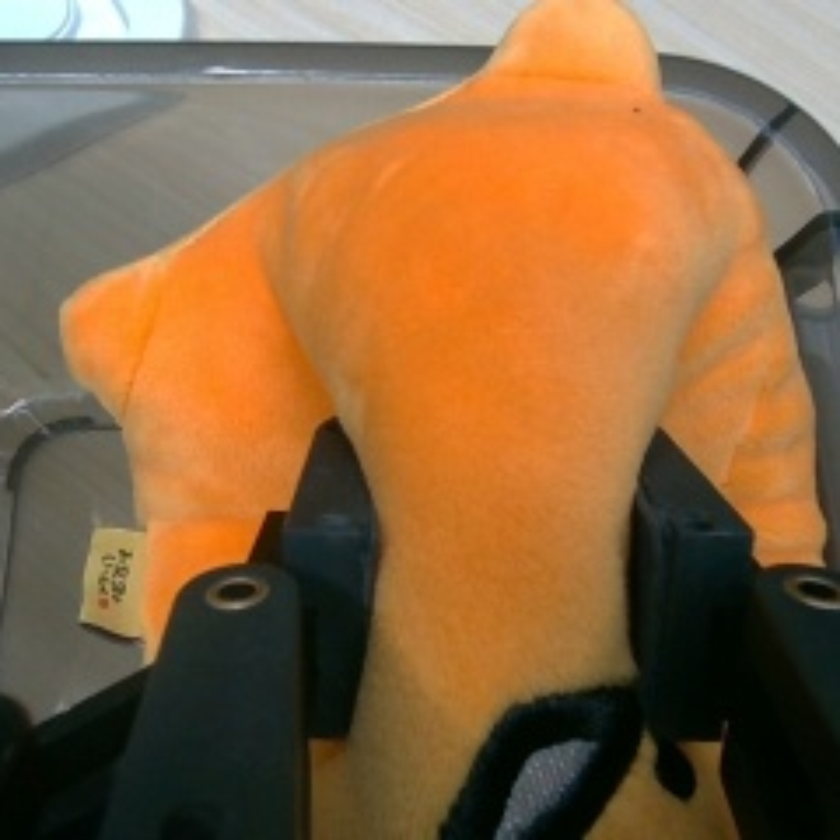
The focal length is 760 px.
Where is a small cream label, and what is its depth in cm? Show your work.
Location: (117, 547)
Opposite edges: (111, 630), (115, 529)
Apparent size = sqrt((115 - 111)^2 + (630 - 529)^2) = 101 px
Real size: about 3.0 cm
Depth = focal length * real size / apparent size = 760 * 3.0 / 101 = 22.6 cm
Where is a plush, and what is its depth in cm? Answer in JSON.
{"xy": [488, 288], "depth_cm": 7.8}
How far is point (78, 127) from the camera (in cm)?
28.3
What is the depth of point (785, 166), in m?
0.13
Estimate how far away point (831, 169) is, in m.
0.13
